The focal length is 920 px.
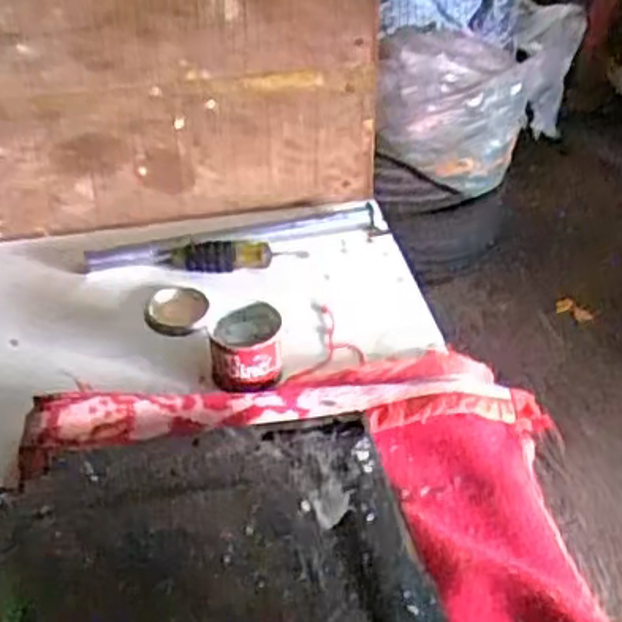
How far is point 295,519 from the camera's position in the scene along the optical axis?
2.187 ft

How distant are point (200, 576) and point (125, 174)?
52.9 centimetres

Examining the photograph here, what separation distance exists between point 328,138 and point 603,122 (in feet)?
3.63

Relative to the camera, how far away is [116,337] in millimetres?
915

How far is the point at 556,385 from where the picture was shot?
6.278 ft

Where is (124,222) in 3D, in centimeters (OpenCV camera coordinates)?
(-21.2, -10.0, 104.2)

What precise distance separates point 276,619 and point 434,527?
172mm

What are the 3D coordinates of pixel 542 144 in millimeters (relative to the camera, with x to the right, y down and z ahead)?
(462, -331, 1867)

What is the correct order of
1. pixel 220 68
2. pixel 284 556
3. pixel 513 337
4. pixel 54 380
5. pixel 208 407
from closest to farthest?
pixel 284 556 < pixel 208 407 < pixel 54 380 < pixel 220 68 < pixel 513 337

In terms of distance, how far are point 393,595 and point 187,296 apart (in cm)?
44.3

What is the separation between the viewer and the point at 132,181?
1.03 m

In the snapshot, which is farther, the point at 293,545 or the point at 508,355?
the point at 508,355

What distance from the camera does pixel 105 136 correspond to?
99.8 centimetres

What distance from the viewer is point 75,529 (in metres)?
0.66

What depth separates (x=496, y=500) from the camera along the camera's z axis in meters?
0.75

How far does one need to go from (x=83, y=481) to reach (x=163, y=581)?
0.344 feet

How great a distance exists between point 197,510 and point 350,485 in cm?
11.7

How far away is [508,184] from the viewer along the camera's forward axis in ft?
6.03

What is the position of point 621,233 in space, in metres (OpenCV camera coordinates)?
(0.658, -0.163, 1.972)

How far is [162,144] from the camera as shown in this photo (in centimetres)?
101.7

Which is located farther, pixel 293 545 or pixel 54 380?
pixel 54 380

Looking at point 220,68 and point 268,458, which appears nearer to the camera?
point 268,458

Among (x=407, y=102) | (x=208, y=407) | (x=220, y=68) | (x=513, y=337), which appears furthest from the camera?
(x=513, y=337)
